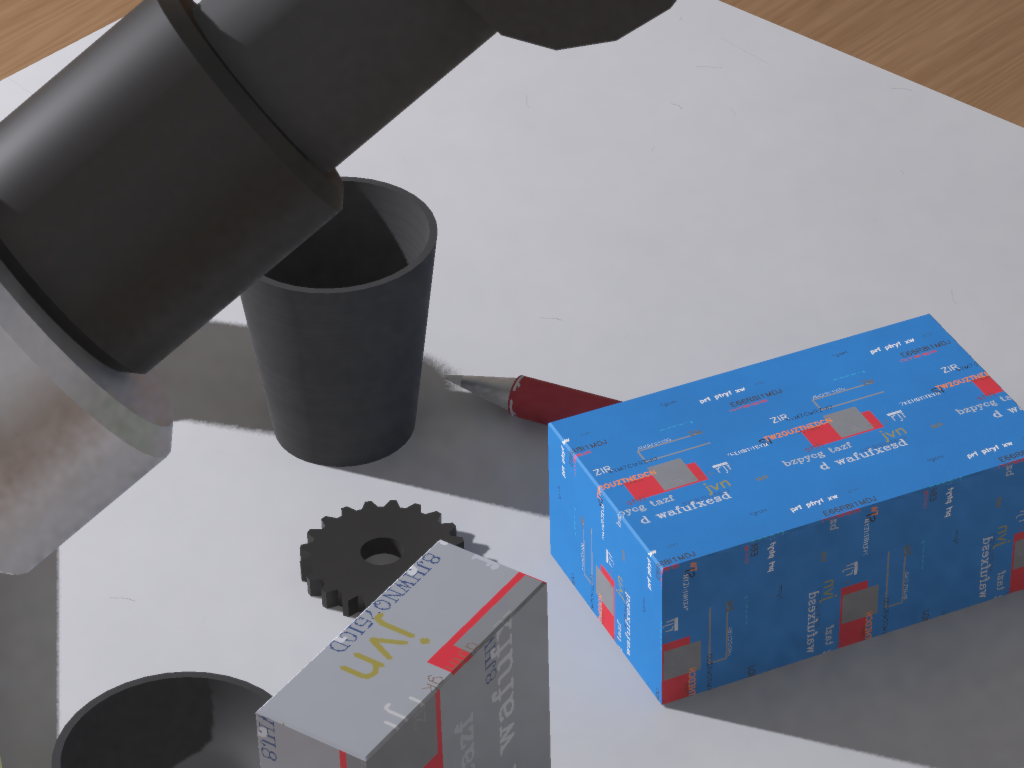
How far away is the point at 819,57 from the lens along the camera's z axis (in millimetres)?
1560

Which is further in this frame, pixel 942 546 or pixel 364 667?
pixel 942 546

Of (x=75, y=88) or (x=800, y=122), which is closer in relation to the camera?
(x=75, y=88)

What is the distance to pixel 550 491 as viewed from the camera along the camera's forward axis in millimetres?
1254

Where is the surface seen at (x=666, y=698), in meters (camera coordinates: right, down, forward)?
(0.054, 0.111, 1.203)

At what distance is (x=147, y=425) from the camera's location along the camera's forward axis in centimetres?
64.9

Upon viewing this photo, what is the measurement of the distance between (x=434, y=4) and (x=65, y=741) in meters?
0.579

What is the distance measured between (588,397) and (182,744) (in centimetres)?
23.3

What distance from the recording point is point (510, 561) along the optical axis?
1.271m

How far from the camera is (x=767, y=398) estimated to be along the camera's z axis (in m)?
1.245

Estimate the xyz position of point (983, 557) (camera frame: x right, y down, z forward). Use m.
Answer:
(0.170, 0.062, 1.232)

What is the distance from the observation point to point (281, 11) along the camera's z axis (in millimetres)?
636

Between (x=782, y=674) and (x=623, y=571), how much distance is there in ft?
0.227

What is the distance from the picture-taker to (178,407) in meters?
1.354

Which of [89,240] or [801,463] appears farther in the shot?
[801,463]

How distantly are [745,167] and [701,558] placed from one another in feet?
1.153

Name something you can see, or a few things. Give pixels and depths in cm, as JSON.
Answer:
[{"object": "box", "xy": [791, 505], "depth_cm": 119.4}]

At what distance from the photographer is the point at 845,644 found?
1226 mm
